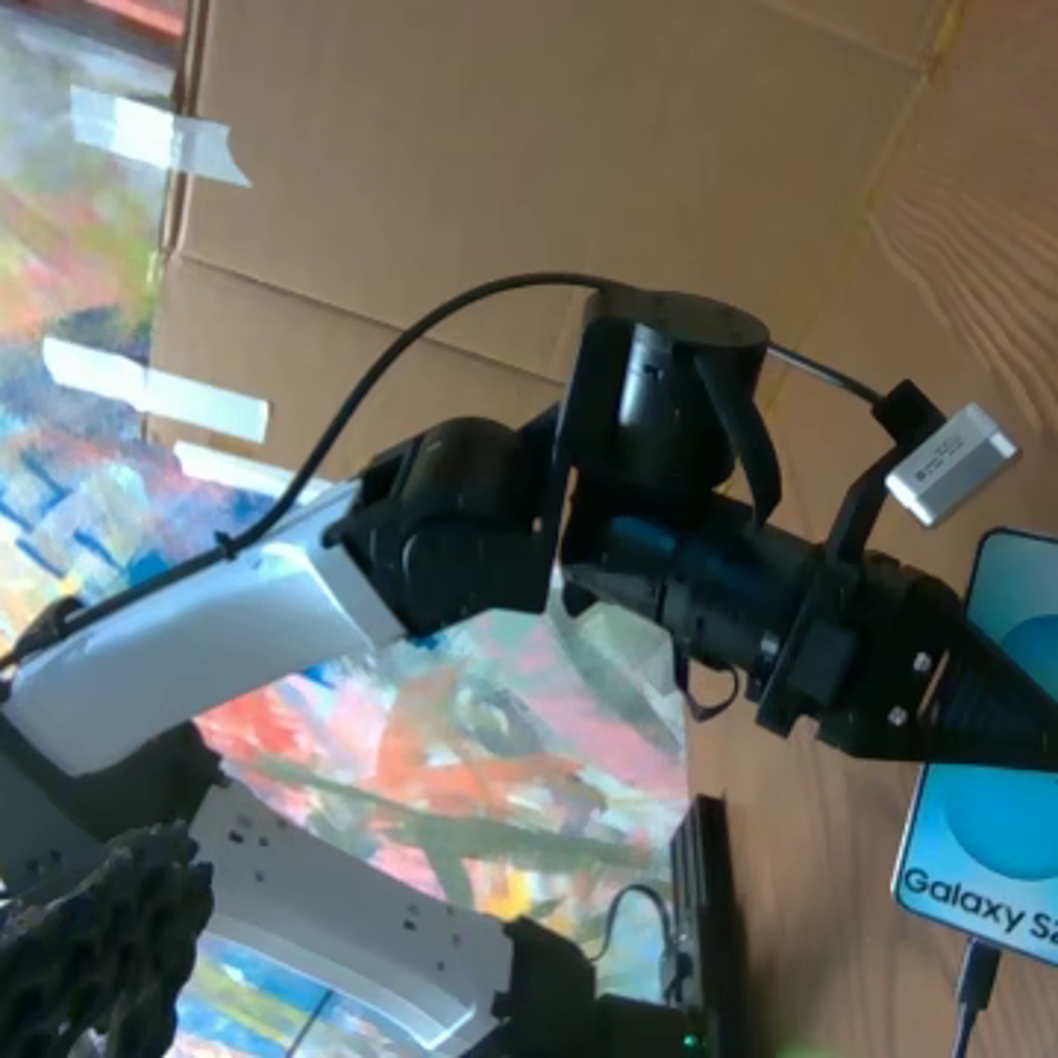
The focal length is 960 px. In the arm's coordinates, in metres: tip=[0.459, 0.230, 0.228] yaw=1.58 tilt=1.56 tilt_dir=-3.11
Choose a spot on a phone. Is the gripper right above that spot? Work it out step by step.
Phone: pixel (1009, 865)
Where the gripper would land: right of the image
Offset right in the image ≈ -0.110 m
Offset up in the image ≈ 0.178 m
Image right, in the arm's axes = (cos(yaw), sin(yaw)) = (cos(1.58), sin(1.58)) = (-0.009, 1.000)
Image up, in the arm's axes = (-sin(yaw), cos(yaw)) = (-1.000, -0.009)
Move = offset right × image right + offset up × image up = -0.110 × (-0.009, 1.000) + 0.178 × (-1.000, -0.009) = (-0.177, -0.112) m
Target = tip + move = (0.459, 0.230) + (-0.177, -0.112) = (0.282, 0.118) m
Distance to move = √((-0.177)² + (-0.112)²) = 0.209 m
Lined up (within 0.02 m)? 0.209 ≥ 0.02, so no
